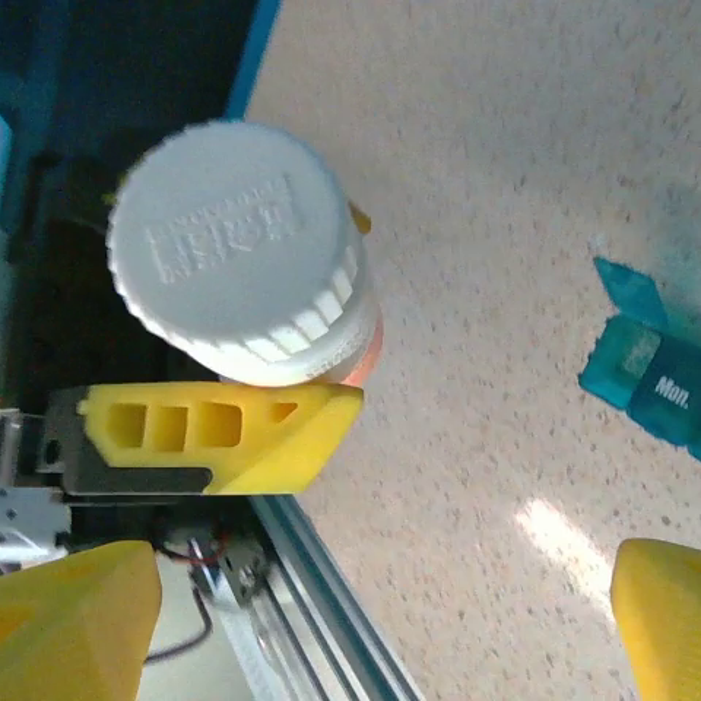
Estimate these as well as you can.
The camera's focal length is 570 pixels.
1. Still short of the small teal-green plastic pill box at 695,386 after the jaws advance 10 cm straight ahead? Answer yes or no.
yes
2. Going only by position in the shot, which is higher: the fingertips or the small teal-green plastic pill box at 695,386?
the small teal-green plastic pill box at 695,386
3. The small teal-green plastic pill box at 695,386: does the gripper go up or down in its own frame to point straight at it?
down
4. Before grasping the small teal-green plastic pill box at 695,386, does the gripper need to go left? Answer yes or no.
no
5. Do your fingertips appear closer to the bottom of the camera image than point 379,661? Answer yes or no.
no
